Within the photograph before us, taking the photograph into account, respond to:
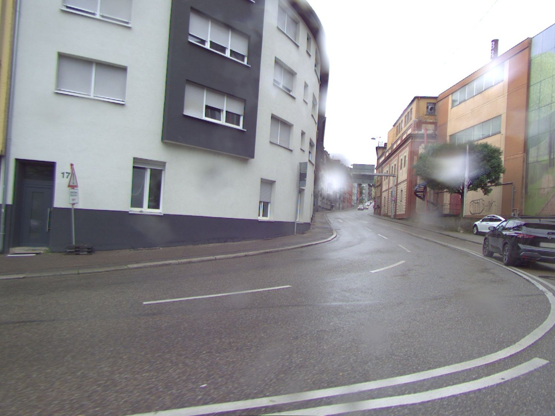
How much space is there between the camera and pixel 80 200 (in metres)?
12.2

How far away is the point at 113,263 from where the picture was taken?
1009 centimetres

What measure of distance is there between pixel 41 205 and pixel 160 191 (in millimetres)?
4052

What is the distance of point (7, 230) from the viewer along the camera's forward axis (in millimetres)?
11589

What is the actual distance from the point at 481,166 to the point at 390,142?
33.0 m

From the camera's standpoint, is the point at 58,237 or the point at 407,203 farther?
the point at 407,203

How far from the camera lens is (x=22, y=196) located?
12.0m

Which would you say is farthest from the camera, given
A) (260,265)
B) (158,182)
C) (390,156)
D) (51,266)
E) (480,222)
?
(390,156)

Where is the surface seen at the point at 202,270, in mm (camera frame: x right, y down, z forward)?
(-3201, 2540, 14497)

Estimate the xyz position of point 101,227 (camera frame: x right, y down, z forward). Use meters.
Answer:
(-6.42, 0.68, 12.47)

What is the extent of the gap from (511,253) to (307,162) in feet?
43.3

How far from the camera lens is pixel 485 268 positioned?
973 centimetres

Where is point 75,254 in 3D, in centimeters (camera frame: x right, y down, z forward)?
(-651, 145, 1103)

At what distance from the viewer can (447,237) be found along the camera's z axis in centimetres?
2139

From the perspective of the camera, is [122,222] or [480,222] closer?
[122,222]

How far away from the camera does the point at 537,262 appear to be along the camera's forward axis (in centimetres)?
1056

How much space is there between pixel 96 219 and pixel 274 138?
31.0 feet

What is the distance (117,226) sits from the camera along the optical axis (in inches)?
501

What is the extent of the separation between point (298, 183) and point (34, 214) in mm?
12869

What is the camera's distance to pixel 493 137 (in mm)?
35108

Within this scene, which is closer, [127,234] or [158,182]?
[127,234]

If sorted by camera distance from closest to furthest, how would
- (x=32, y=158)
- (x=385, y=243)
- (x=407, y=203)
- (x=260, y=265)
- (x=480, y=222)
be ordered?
(x=32, y=158) < (x=385, y=243) < (x=260, y=265) < (x=480, y=222) < (x=407, y=203)

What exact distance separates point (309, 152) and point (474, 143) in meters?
18.1
